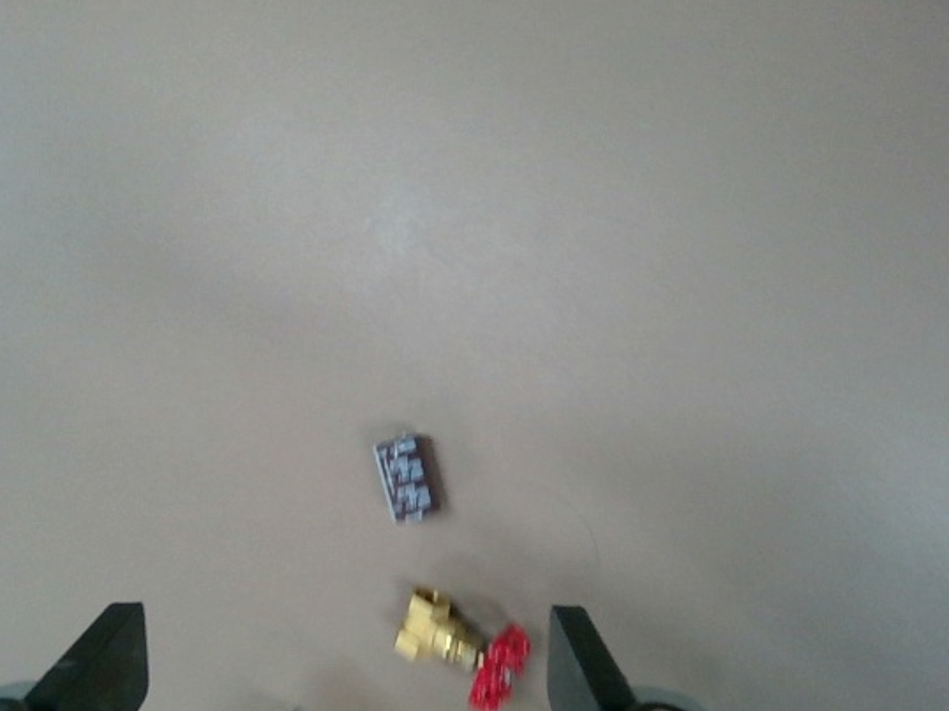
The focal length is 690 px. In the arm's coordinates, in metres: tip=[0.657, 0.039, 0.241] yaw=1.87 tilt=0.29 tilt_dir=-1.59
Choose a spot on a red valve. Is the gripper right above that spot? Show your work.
Red valve: pixel (503, 658)
Spot straight below the gripper: (489, 487)
Error right in the image ≈ 0.011 m
Error up in the image ≈ -0.086 m
Image right, in the arm's axes = (cos(yaw), sin(yaw)) = (cos(1.87), sin(1.87)) = (-0.295, 0.956)
Image up, in the arm's axes = (-sin(yaw), cos(yaw)) = (-0.956, -0.295)
Move = error right · image right + error up · image up = 0.011 · (-0.295, 0.956) + (-0.086) · (-0.956, -0.295) = (0.079, 0.036) m
New position = tip + move = (0.657, 0.039) + (0.079, 0.036) = (0.736, 0.075) m
Distance to move = √(0.079² + 0.036²) = 0.087 m
Lined up (within 0.02 m)? 0.087 ≥ 0.02, so no
